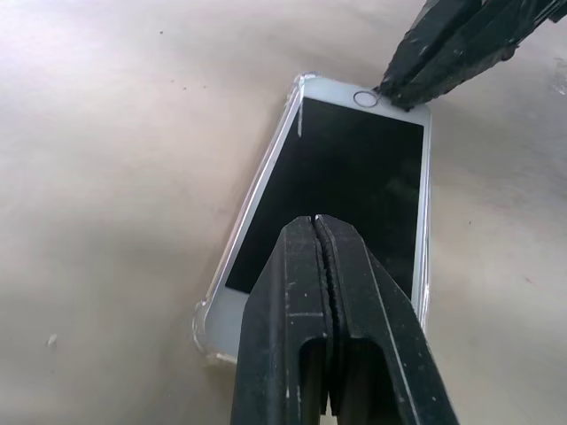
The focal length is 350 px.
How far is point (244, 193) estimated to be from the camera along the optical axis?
4.89 inches

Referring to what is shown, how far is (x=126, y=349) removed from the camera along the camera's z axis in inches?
3.68

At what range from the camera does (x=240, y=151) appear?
0.134 meters

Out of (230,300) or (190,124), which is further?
(190,124)

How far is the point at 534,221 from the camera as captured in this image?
5.27 inches

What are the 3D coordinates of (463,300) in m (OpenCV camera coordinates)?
(0.058, 0.028, 0.111)

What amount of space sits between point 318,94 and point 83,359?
0.126m

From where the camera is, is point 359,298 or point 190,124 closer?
point 359,298

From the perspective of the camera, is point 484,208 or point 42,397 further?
point 484,208

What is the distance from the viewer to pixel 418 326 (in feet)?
0.195

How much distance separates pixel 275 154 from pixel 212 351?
2.81 inches

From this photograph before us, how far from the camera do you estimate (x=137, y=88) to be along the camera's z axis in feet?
0.480

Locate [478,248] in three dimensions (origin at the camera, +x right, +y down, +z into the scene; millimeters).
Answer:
(69, 12, 123)

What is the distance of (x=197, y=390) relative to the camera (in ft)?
0.293

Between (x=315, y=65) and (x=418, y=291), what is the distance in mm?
115

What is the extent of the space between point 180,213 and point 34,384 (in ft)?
0.198

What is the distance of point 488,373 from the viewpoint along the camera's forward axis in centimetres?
10.0
